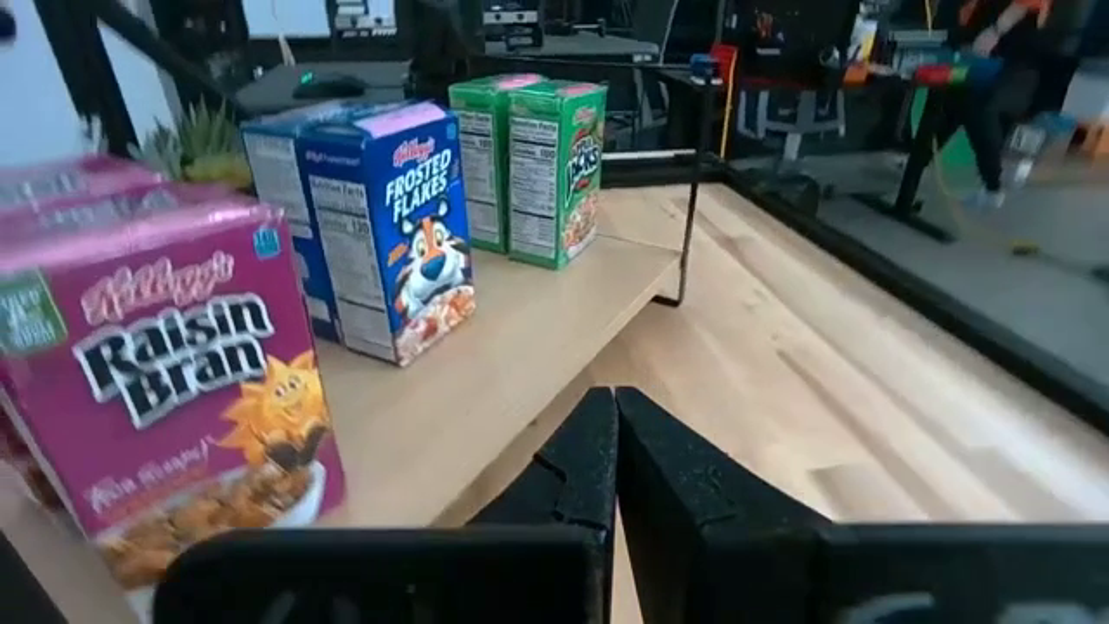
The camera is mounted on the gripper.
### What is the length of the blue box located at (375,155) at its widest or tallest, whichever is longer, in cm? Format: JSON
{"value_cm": 13.1}

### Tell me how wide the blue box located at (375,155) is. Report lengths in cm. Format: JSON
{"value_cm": 8.0}

